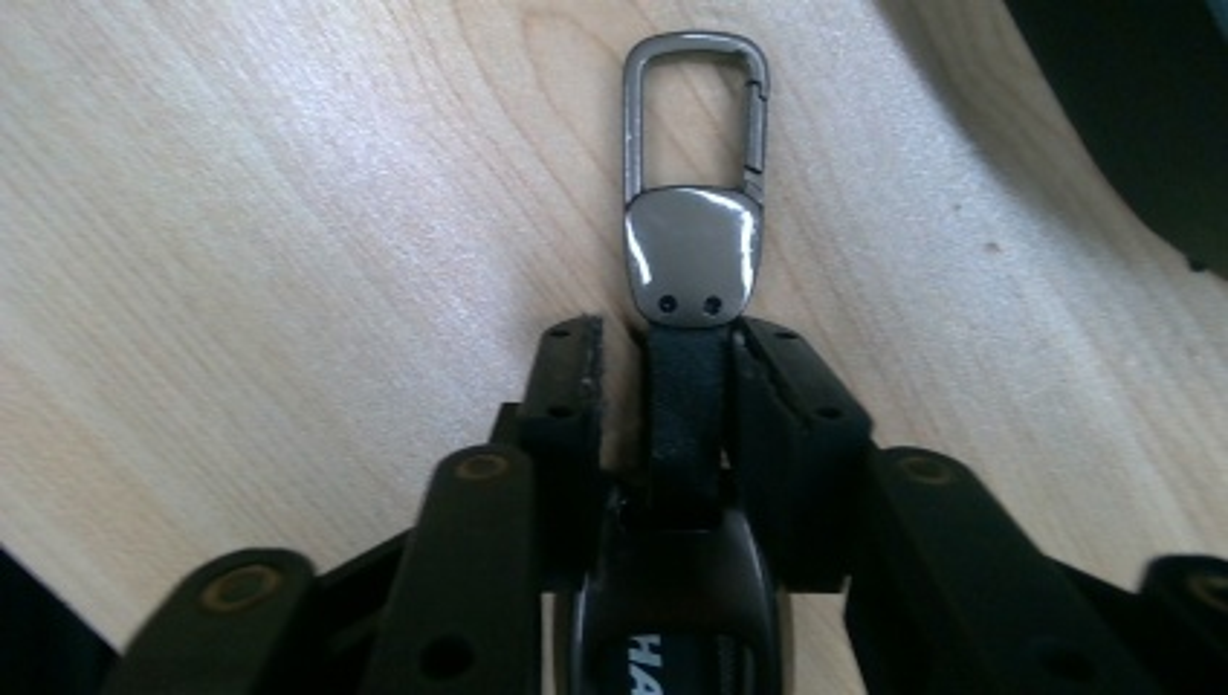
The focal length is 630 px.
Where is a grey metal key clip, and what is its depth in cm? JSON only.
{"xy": [693, 224], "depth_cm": 8.4}
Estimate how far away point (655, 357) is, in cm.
8.7
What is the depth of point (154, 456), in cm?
11.4
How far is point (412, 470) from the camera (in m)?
0.11
